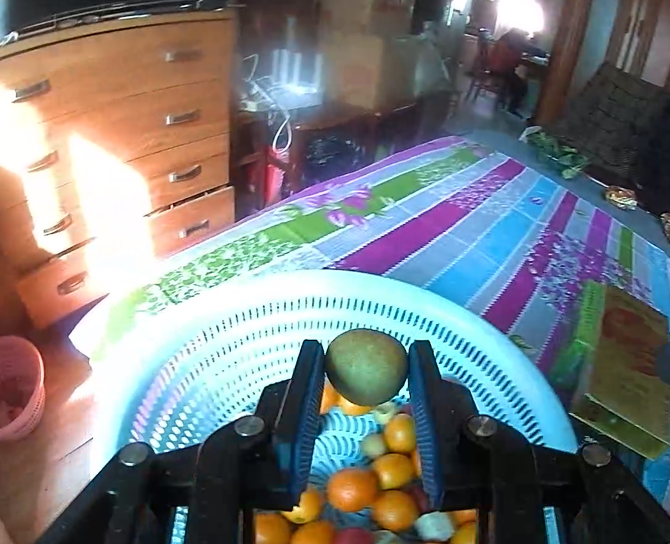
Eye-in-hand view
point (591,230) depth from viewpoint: 790 mm
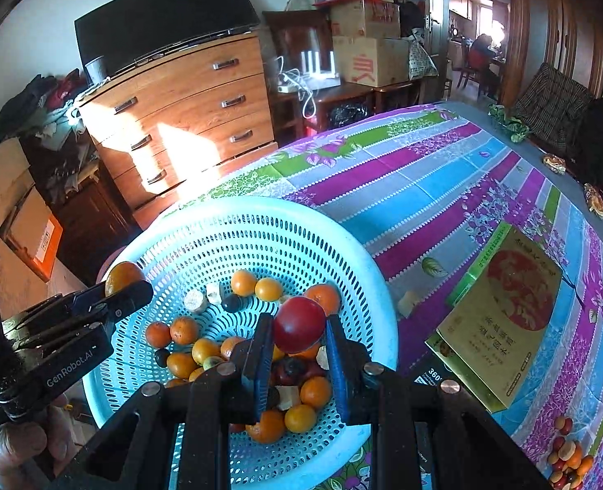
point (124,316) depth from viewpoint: 131 mm
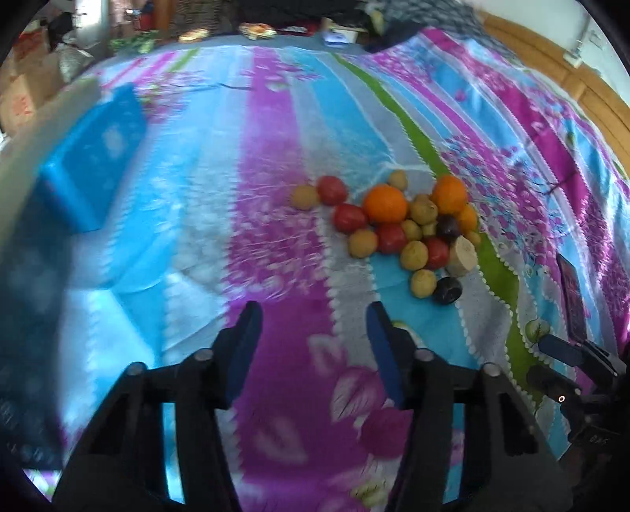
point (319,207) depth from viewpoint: 221 mm
